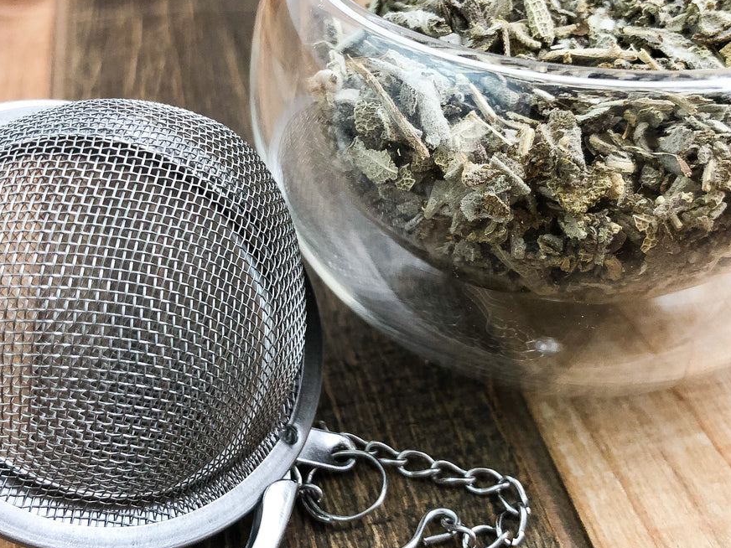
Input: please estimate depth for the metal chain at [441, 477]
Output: 168 millimeters
